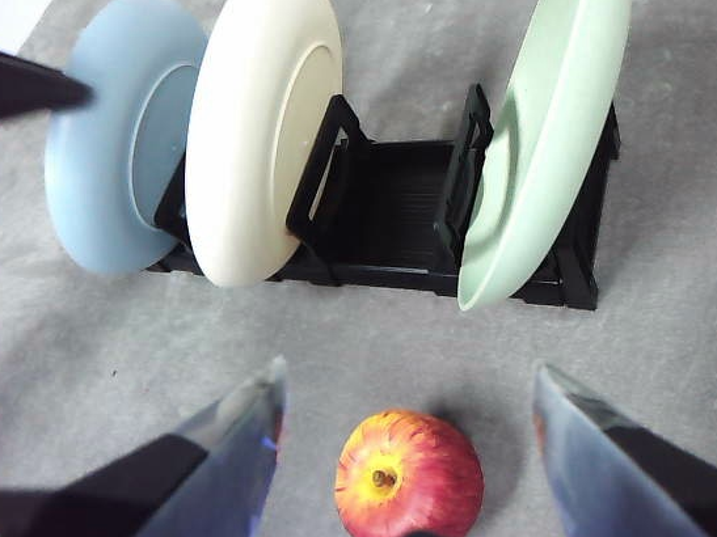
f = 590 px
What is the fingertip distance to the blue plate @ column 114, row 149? 300 millimetres
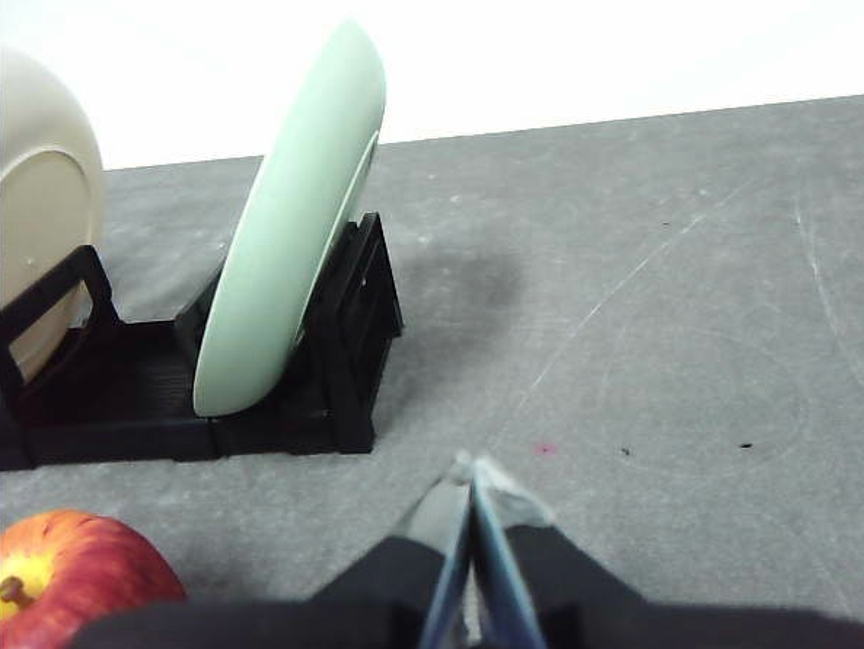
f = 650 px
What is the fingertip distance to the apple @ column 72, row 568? 139 millimetres
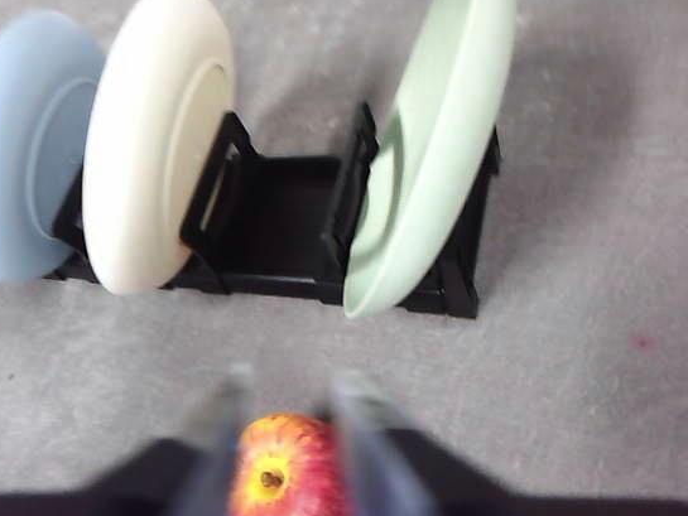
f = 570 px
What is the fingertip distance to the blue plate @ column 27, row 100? 310 millimetres
